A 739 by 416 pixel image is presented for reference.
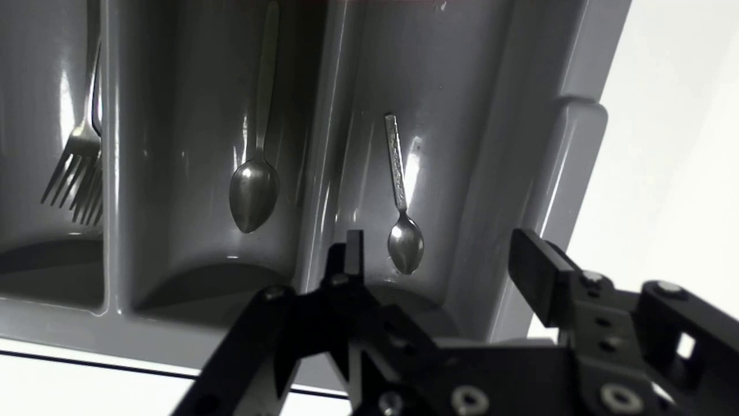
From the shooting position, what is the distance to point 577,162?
0.21 meters

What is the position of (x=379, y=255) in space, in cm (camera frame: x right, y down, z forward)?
(1.3, 3.9, 32.7)

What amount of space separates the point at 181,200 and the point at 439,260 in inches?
8.12

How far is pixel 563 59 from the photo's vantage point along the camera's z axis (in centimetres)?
21.1

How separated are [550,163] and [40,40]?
0.35m

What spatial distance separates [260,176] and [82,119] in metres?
0.14

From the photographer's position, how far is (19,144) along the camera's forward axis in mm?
292

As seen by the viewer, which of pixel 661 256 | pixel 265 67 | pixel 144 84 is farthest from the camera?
pixel 661 256

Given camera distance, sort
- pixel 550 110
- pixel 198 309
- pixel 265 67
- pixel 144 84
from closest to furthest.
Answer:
pixel 550 110 → pixel 144 84 → pixel 198 309 → pixel 265 67

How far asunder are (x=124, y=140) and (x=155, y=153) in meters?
0.03

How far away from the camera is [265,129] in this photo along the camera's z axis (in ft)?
1.00

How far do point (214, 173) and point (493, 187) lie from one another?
0.688ft

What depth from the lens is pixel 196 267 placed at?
1.023ft

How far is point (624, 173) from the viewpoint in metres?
0.32

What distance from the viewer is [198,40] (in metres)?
0.28

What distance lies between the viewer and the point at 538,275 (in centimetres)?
14.0

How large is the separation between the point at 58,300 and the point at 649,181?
442 mm

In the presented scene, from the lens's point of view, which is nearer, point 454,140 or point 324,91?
point 324,91

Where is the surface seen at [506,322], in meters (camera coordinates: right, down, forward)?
(0.090, 0.072, 0.247)

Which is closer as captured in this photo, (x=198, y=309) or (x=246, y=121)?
(x=198, y=309)

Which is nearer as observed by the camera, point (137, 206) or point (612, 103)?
point (137, 206)

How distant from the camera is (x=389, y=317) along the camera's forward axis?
3.85 inches

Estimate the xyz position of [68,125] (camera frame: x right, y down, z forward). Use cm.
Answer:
(-22.3, -6.2, 30.0)
